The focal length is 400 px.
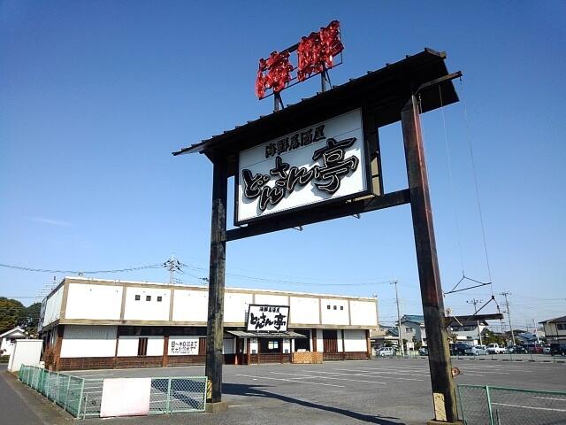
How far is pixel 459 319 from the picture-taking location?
10.3 meters

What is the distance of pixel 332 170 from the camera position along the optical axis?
1184 cm

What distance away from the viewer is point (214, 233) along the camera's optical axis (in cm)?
1452

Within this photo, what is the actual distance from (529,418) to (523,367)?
26.0 m

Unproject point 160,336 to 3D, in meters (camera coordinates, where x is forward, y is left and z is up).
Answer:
(35.53, 10.95, -11.03)

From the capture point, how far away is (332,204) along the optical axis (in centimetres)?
1175

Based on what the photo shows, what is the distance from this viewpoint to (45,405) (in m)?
14.2

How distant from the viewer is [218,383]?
1282 centimetres

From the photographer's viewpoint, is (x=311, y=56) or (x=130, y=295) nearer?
(x=311, y=56)

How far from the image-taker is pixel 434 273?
30.7ft

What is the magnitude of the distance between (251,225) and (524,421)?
9.72 metres

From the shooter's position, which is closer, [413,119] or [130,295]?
[413,119]

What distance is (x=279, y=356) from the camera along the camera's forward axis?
133ft

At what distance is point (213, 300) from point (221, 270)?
107 cm

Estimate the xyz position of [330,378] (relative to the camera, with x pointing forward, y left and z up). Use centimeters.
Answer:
(2419, -288, -1009)

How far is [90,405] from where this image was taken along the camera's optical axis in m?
12.2

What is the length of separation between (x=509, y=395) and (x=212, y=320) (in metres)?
12.0

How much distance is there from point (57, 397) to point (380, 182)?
44.8 feet

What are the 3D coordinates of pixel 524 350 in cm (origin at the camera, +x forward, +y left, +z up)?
(7150, -4352, -2475)

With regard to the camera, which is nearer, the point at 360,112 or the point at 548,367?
the point at 360,112

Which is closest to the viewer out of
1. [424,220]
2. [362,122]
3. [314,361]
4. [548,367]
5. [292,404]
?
[424,220]

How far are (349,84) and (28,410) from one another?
14482mm

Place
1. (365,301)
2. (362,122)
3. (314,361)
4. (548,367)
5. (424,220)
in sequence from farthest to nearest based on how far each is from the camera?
1. (365,301)
2. (314,361)
3. (548,367)
4. (362,122)
5. (424,220)
